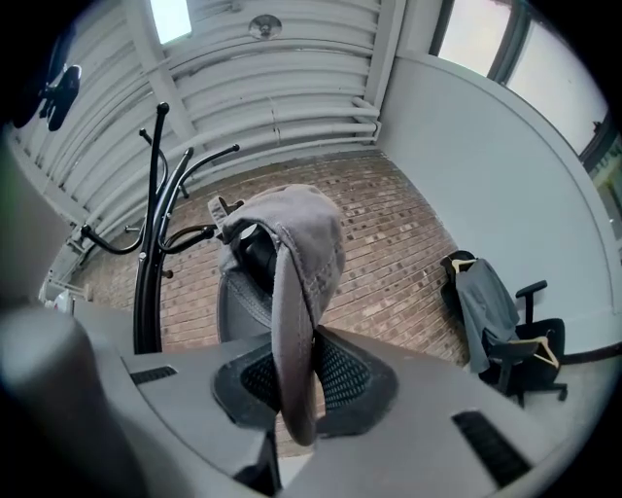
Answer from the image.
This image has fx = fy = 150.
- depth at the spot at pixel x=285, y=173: 121.6cm.
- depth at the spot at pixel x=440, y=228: 104.4cm.
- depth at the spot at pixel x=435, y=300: 80.0cm.
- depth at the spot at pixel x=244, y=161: 114.7cm.
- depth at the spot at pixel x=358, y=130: 116.9cm.
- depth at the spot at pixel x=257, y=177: 119.4cm.
